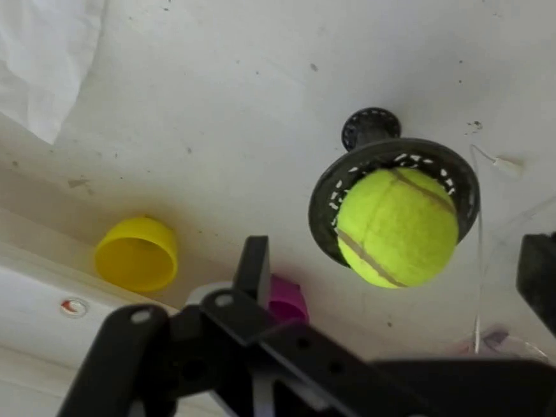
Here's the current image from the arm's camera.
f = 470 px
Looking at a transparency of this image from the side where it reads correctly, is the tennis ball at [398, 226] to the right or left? right
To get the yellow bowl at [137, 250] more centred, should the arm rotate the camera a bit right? no
